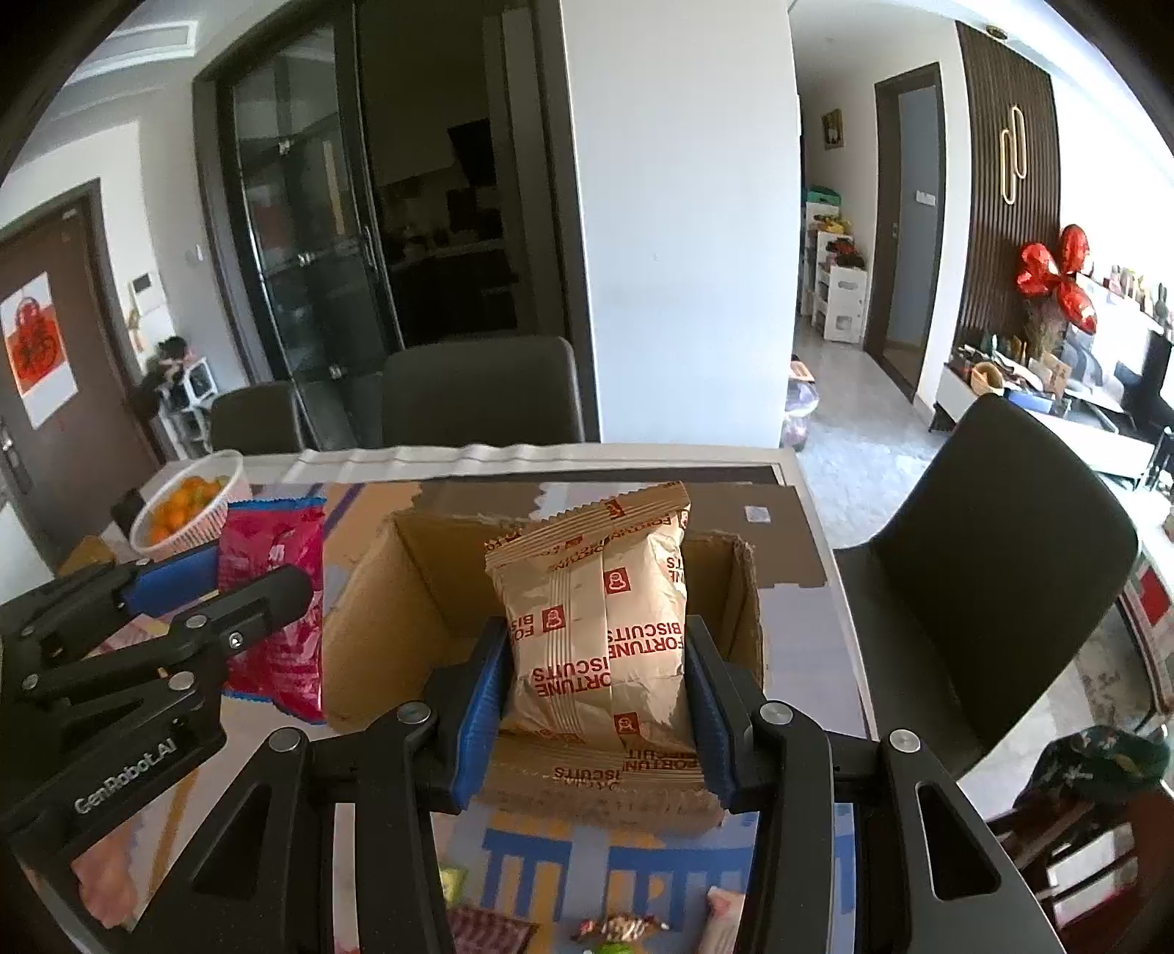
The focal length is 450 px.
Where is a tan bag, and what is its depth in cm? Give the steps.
Pixel: (588, 584)
Edge pixels: (510, 621), (684, 617)
Size in the image = √((684 − 510)² + (621 − 617)²) = 174 px
Real size ≈ 4.1 cm
Distance from the camera = focal length × real size ÷ size in the image = 450 × 4.1 ÷ 174 = 10.6 cm
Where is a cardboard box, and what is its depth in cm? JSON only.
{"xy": [417, 601], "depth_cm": 31.9}
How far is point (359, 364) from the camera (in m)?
1.582
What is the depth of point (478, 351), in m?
0.702
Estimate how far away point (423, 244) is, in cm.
301.0
